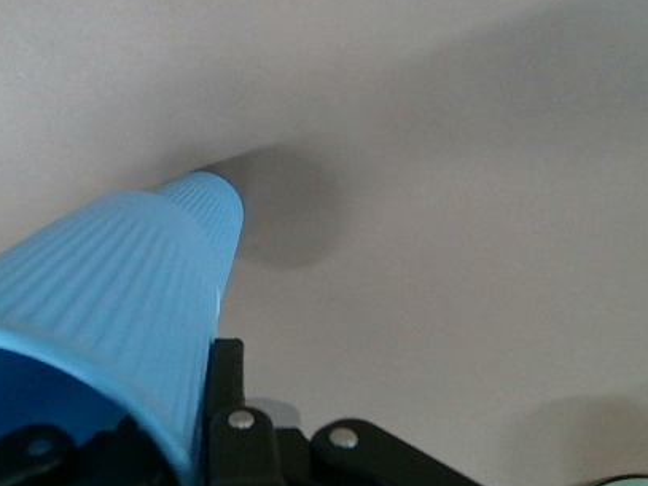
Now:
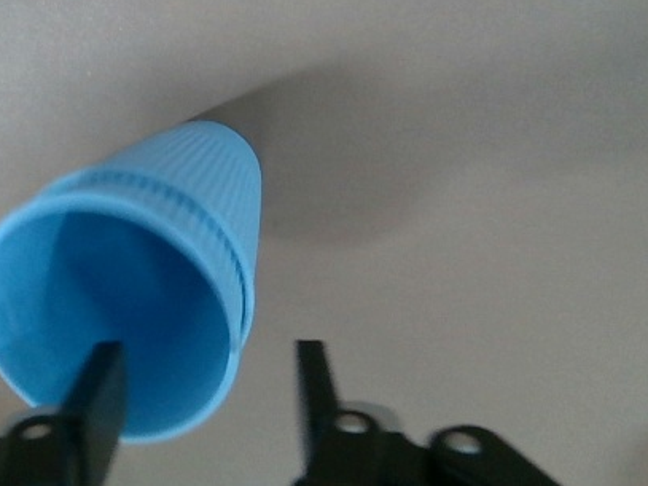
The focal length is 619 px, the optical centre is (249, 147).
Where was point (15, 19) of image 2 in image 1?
[77, 95]
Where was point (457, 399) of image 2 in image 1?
[385, 384]
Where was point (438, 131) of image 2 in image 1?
[369, 188]
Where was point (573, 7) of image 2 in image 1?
[461, 109]
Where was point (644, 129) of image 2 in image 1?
[512, 196]
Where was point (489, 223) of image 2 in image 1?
[406, 256]
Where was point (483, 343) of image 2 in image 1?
[403, 343]
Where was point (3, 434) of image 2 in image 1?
on the gripper
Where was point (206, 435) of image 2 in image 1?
hidden
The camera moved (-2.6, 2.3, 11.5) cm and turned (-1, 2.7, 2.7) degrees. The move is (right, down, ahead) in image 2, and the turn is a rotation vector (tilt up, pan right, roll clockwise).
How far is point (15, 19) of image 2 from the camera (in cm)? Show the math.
Match in image 1: (77, 95)
Lens distortion: small
Without the rotation = (77, 95) rotated by (1, -2.7, -2.7) degrees = (42, 92)
Disparity in y = 92 - 19 = 73 px
Pixels from centre = 92 - 147 = -55 px
Depth = (focal length * move down - pixels from centre * move ahead) / disparity = (619 * 2.3 - (-55) * 11.5) / 73 = (1423.7 - (-632.5)) / 73 = 2056.2 / 73 = 28.2 cm
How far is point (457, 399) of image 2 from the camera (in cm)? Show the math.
Match in image 1: (385, 384)
Lens distortion: small
Without the rotation = (385, 384) rotated by (1, -2.7, -2.7) degrees = (365, 364)
Disparity in x = 365 - 457 = -92 px
Pixels from centre = 365 - 249 = 116 px
Depth = (focal length * move right - pixels from centre * move ahead) / disparity = (619 * (-2.6) - 116 * 11.5) / (-92) = (-1609.4 - 1334) / (-92) = -2943.4 / (-92) = 32.0 cm
